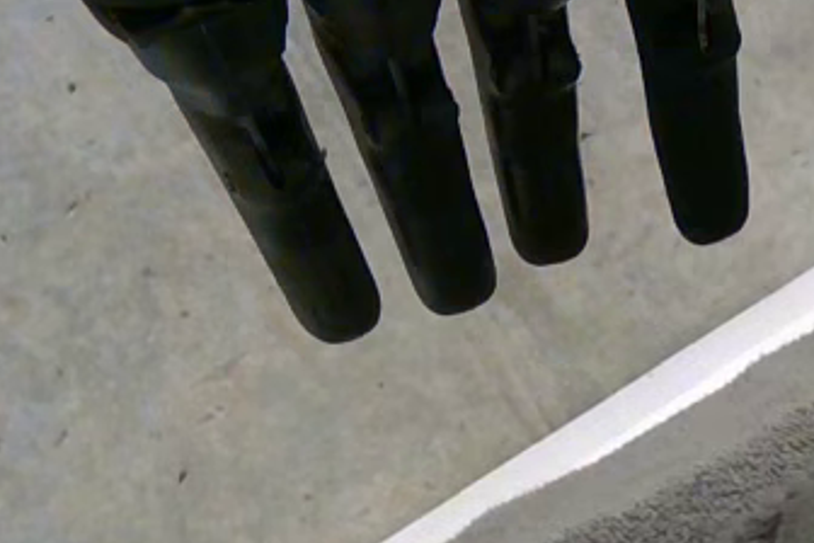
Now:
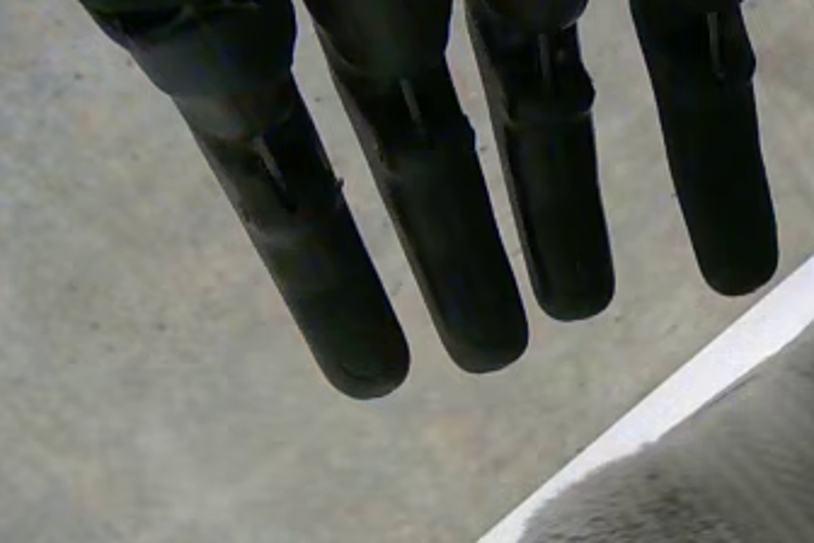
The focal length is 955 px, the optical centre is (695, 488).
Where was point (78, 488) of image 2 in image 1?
out of view
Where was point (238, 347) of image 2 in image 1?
out of view
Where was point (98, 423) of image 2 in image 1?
out of view
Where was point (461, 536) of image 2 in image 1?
out of view
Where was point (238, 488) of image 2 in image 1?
out of view
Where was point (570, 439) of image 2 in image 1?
out of view
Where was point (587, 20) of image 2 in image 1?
hidden
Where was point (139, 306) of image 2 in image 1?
out of view
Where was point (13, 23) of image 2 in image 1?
out of view
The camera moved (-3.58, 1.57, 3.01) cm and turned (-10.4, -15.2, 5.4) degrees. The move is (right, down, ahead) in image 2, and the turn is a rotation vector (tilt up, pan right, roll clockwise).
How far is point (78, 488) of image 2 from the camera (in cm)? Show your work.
Same point in image 1: out of view, so can't triangulate
Depth by eye ≈ 56.3 cm
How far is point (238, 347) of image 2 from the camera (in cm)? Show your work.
Same point in image 1: out of view, so can't triangulate
Depth by eye ≈ 56.7 cm
